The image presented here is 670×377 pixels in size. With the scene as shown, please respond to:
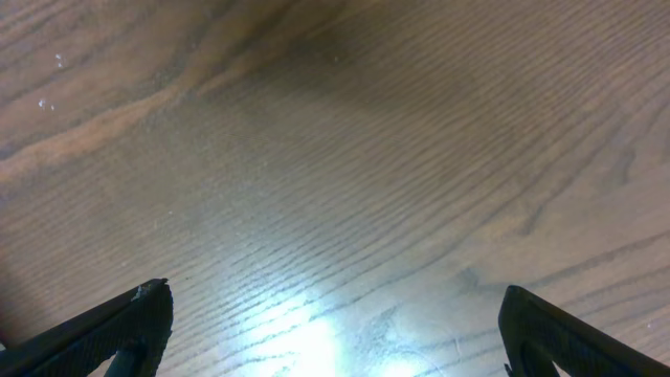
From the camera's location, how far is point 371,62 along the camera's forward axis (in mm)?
211

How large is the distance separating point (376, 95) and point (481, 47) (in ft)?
0.24

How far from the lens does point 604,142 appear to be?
0.743ft

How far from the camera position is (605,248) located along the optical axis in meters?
0.24

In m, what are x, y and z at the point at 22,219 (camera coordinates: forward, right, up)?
(0.209, -0.193, -0.020)

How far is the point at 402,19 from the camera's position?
210mm

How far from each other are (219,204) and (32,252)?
0.12 m

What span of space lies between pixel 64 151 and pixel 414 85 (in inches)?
8.68

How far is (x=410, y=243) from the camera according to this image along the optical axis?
8.91 inches

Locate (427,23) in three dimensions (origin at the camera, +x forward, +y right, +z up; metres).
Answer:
(0.211, 0.060, 0.102)

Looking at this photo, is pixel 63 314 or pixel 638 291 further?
pixel 638 291

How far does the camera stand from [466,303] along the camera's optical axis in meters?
0.23

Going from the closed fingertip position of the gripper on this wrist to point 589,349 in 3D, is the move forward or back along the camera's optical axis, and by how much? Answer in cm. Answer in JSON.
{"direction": "back", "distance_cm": 3.2}

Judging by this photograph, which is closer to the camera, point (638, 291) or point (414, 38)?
point (414, 38)

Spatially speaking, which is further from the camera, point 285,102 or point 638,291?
point 638,291

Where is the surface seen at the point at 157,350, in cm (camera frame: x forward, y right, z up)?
(9.0, -4.7, -4.4)

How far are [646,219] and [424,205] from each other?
159 millimetres

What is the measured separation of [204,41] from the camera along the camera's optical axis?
20.4 cm

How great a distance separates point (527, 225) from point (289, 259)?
16.2 centimetres

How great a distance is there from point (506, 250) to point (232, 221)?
184mm

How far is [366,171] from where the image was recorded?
0.719ft

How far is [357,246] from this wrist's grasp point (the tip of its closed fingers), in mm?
131

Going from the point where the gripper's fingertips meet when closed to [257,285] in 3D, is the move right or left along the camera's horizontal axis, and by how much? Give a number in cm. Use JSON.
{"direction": "left", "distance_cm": 4.9}

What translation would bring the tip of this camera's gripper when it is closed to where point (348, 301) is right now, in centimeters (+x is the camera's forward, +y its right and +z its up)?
(13.3, 1.1, -4.2)

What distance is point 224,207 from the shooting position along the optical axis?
0.709 feet
